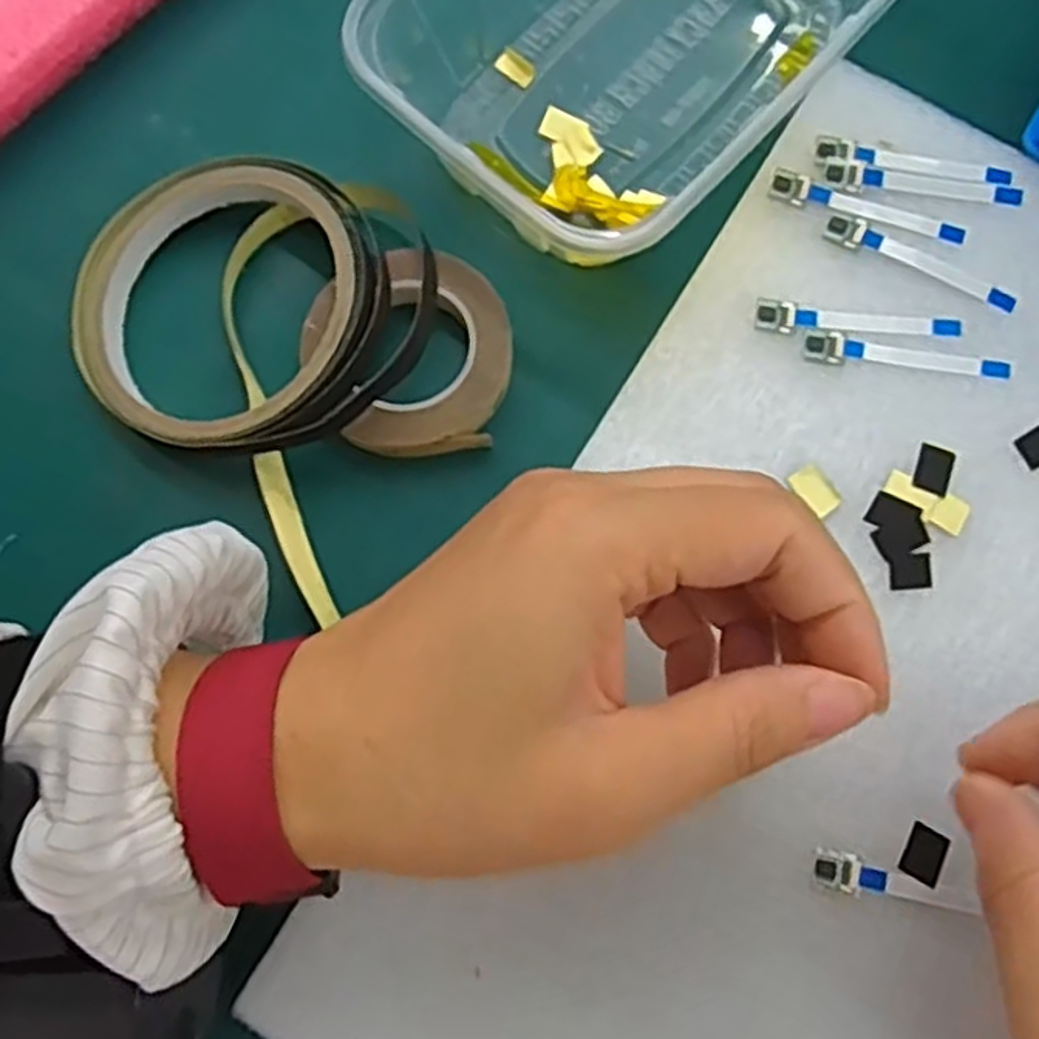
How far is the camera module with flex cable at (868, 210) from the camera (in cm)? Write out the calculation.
Edges: (771, 182), (964, 239)
Real size ~ 6.2 cm
Size in the image = sqrt((964 - 771)**2 + (239 - 182)**2) = 201 px
Focal length ~ 960 px
Depth = focal length * real size / size in the image = 960 * 6.2 / 201 = 29.6 cm
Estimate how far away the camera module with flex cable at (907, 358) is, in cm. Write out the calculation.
Edges: (803, 344), (1012, 374)
Real size ~ 6.2 cm
Size in the image = sqrt((1012 - 803)**2 + (374 - 344)**2) = 211 px
Depth = focal length * real size / size in the image = 960 * 6.2 / 211 = 28.2 cm
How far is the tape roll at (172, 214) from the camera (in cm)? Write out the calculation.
Edges: (72, 301), (380, 301)
Real size ~ 9.4 cm
Size in the image = 380 - 72 = 308 px
Depth = focal length * real size / size in the image = 960 * 9.4 / 308 = 29.3 cm
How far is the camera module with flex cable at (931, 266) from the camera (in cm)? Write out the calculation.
Edges: (827, 222), (1017, 301)
Real size ~ 6.2 cm
Size in the image = sqrt((1017 - 827)**2 + (301 - 222)**2) = 206 px
Depth = focal length * real size / size in the image = 960 * 6.2 / 206 = 28.9 cm
